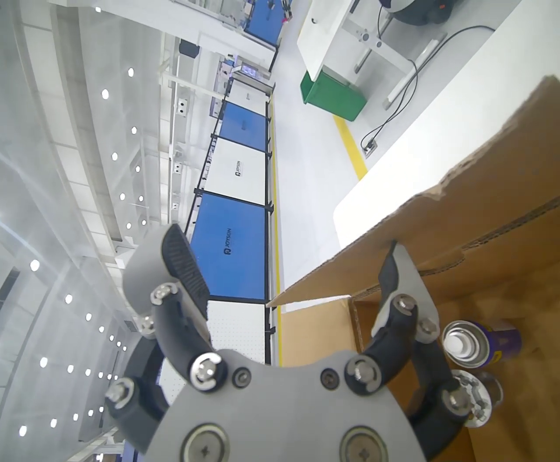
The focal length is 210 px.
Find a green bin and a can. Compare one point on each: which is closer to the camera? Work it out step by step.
Green bin: pixel (331, 92), depth ≈ 152.0 cm
Can: pixel (473, 344), depth ≈ 18.2 cm
Compare the depths: 18.2 < 152.0
Closer: can
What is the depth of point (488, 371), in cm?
23.1
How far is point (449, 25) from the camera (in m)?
0.955
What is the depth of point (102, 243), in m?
8.567
